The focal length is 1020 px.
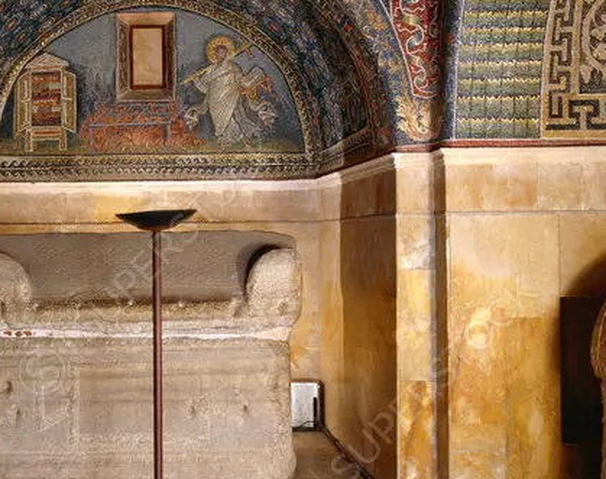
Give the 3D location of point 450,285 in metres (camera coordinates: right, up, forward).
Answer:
(0.86, -0.26, 6.40)

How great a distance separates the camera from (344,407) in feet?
27.8

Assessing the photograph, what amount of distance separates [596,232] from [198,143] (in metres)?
3.58

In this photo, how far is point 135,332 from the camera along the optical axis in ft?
22.9

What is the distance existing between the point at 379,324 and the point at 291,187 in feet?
7.20

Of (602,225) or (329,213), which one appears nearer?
(602,225)

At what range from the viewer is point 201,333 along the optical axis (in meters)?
7.04

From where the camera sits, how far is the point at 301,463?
7961mm

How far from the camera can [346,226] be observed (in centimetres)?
835

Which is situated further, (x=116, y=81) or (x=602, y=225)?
(x=116, y=81)

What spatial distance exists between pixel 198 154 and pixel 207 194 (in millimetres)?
369

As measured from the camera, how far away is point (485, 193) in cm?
636

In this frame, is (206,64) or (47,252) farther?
(206,64)

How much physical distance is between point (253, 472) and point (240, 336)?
94cm

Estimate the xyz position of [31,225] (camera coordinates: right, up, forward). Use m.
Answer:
(-2.36, 0.11, 8.69)

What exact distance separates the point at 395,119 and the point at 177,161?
2.76 m

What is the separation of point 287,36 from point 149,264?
7.40 ft

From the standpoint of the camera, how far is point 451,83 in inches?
246

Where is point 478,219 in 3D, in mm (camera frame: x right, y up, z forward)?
(1031, 138, 6374)

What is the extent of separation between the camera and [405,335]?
21.7 ft

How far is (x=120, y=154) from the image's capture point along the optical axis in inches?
340
